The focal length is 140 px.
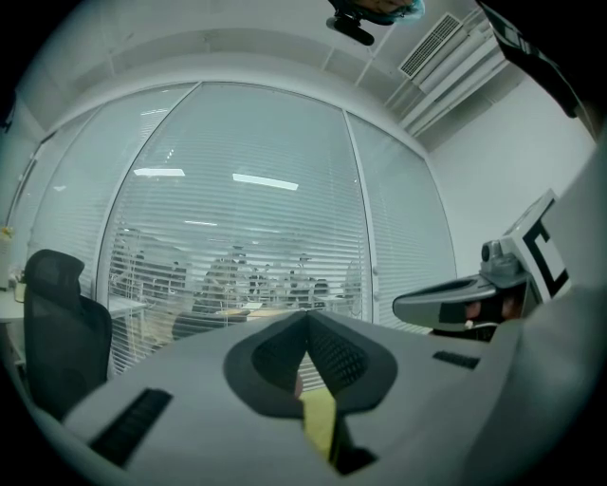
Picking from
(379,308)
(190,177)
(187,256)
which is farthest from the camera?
(379,308)

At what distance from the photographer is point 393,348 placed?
5.0cm

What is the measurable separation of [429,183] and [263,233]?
1485mm

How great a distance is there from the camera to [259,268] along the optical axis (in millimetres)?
425

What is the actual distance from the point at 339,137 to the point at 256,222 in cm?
69.7

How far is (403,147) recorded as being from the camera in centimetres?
101.8

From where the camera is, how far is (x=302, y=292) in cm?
44.8

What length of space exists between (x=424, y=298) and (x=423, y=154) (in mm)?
1990

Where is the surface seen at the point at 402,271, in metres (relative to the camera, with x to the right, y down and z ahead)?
(0.473, 0.143, 0.612)

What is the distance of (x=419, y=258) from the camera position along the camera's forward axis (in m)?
0.686

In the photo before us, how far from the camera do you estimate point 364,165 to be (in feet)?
2.304

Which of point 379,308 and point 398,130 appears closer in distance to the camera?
point 379,308

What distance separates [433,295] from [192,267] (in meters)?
0.524

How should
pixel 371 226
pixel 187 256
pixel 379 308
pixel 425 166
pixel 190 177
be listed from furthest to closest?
pixel 425 166 > pixel 371 226 > pixel 379 308 > pixel 190 177 > pixel 187 256

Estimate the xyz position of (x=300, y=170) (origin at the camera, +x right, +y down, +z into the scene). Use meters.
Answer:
(-0.022, -0.297, 0.559)

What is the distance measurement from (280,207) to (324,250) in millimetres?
219

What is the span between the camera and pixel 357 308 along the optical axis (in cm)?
49.4

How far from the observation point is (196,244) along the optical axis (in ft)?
1.238

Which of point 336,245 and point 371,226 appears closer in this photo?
point 336,245

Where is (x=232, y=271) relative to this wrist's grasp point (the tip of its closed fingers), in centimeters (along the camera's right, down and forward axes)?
(-22.5, 3.5, 28.8)

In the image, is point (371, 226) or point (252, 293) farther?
point (371, 226)

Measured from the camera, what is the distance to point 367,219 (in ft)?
1.961

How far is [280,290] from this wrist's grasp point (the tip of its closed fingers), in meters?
0.345

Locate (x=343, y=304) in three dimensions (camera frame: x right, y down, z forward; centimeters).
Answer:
(13.8, 22.6, 48.2)

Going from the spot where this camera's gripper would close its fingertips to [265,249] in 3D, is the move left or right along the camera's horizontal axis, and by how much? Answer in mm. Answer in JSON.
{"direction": "left", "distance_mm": 136}

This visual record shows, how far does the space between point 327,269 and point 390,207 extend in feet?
1.657

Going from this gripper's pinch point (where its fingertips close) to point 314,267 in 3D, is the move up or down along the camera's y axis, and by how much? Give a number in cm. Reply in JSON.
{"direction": "down", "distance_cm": 3.4}
